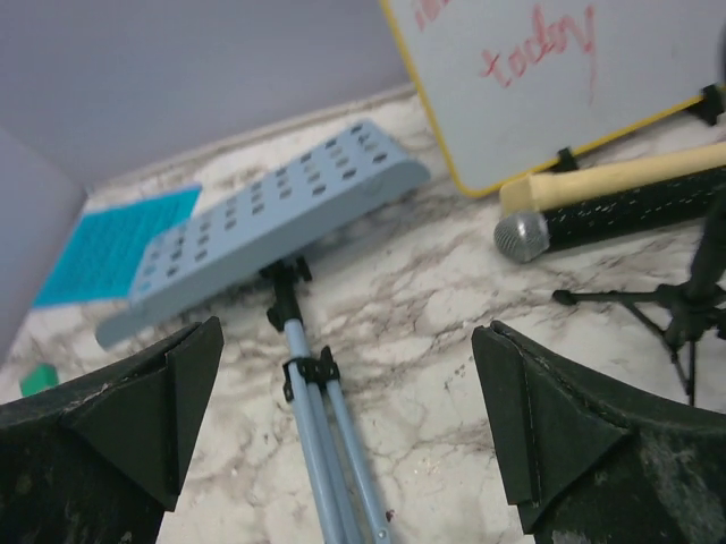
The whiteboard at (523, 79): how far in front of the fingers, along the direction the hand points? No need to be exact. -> Approximately 366 millimeters.
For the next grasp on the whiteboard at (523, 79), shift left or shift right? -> It's right for the whiteboard at (523, 79).
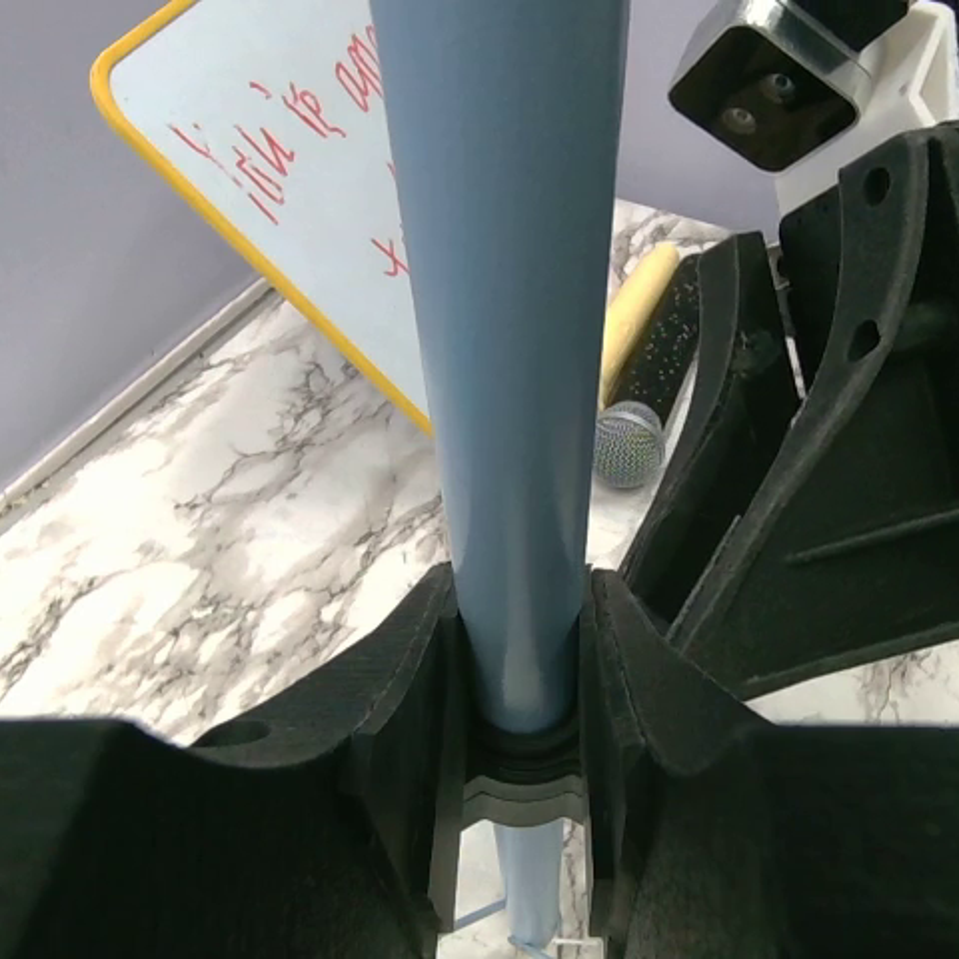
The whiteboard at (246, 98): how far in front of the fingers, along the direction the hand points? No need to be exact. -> Approximately 325 millimeters.
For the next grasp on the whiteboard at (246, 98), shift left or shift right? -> It's left for the whiteboard at (246, 98).
